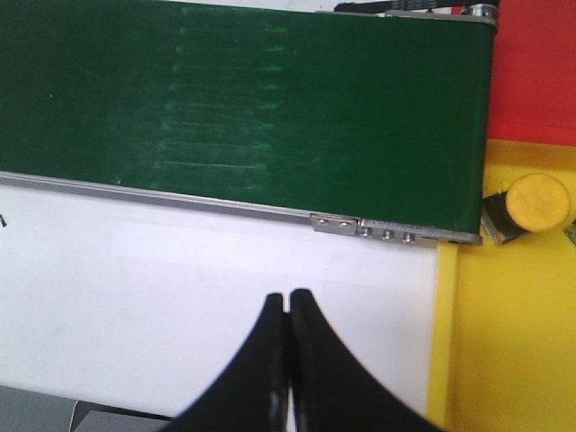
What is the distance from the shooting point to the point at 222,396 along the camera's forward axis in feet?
0.231

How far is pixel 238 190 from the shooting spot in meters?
0.308

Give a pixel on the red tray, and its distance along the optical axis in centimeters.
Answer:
(535, 73), 37.2 centimeters

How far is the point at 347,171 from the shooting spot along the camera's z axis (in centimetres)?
30.3

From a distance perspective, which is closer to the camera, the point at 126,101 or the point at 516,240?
the point at 126,101

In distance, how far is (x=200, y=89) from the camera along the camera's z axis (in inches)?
12.76

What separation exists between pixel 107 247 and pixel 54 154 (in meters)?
0.094

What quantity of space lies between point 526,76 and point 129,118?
0.321 metres

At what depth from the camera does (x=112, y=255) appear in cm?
38.1

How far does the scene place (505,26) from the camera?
38.2cm

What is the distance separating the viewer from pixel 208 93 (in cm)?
32.3

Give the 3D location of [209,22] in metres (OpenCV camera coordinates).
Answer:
(-0.057, -0.137, 0.333)

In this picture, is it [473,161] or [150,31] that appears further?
[150,31]

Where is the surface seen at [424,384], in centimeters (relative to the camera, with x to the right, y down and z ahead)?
(10.5, 13.6, 33.9)

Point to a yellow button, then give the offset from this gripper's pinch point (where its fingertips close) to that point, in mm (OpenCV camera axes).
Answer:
(539, 202), offset (156, -34, 163)

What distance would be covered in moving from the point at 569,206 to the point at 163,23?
307 millimetres

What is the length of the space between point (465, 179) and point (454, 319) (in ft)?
0.336

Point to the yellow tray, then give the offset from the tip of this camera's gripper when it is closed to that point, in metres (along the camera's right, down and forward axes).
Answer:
(504, 342), offset (0.162, 0.071, 0.221)

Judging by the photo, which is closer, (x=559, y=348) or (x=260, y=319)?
(x=260, y=319)

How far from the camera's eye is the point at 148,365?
1.187 feet
